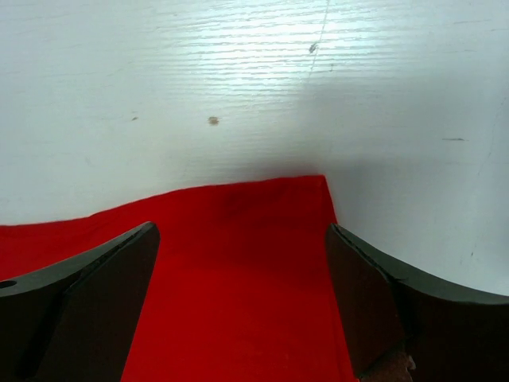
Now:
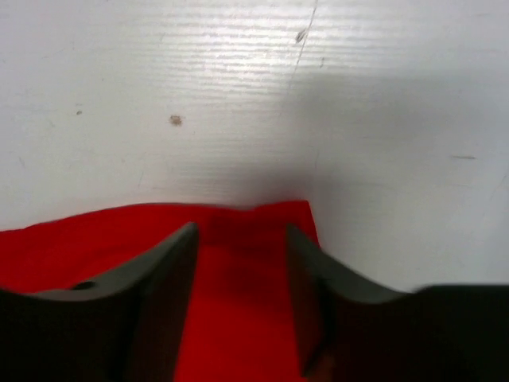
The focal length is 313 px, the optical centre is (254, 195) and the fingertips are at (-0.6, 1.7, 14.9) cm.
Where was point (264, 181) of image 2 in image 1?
[287, 166]
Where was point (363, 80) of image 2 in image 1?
[365, 80]
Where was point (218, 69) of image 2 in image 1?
[247, 77]
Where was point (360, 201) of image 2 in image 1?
[367, 177]
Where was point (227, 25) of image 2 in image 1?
[253, 42]
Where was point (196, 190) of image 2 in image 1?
[230, 177]
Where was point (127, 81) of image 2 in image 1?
[173, 91]
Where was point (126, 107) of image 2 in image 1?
[172, 112]
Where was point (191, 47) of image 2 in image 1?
[224, 61]
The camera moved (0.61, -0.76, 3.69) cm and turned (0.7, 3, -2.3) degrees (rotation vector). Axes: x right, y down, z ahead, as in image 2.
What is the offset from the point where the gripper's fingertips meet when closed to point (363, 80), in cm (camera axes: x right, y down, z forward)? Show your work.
Match in image 1: (365, 80)
Lens distortion: small
Without the rotation = (365, 80) rotated by (-0.7, -3, 2.3) degrees = (351, 90)
Disparity in x = 351 - 363 = -12 px
Pixels from centre = 351 - 254 = 97 px
Depth = (focal length · move right - pixels from centre · move ahead) / disparity = (313 · 0.61 - 97 · 3.69) / (-12) = (190.93 - 357.93) / (-12) = -167 / (-12) = 13.9 cm
Right of the camera = (x - centre x) · depth / focal length = (363 - 254) · 13.9 / 313 = 4.8 cm
Down from the camera = (y - centre y) · depth / focal length = (80 - 195) · 13.9 / 313 = -5.1 cm
Offset = (right, down, depth) - fingertips = (4.8, -5.1, 13.9) - (-0.6, 1.7, 14.9) = (5.4, -6.8, -1.0) cm
Would the fingertips close on that exact spot? no
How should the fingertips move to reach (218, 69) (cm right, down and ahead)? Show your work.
Match in image 1: (247, 77)
Lens distortion: small
Without the rotation = (247, 77) rotated by (-0.7, -3, 2.3) degrees = (235, 81)
Disparity in x = 235 - 218 = 17 px
Pixels from centre = 235 - 254 = -19 px
Depth = (focal length · move right - pixels from centre · move ahead) / disparity = (313 · 0.61 - (-19) · 3.69) / 17 = (190.93 - (-70.11)) / 17 = 261.04 / 17 = 15.4 cm
Right of the camera = (x - centre x) · depth / focal length = (218 - 254) · 15.4 / 313 = -1.8 cm
Down from the camera = (y - centre y) · depth / focal length = (69 - 195) · 15.4 / 313 = -6.2 cm
Offset = (right, down, depth) - fingertips = (-1.8, -6.2, 15.4) - (-0.6, 1.7, 14.9) = (-1.2, -7.9, 0.5) cm
Would the fingertips close on that exact spot? no
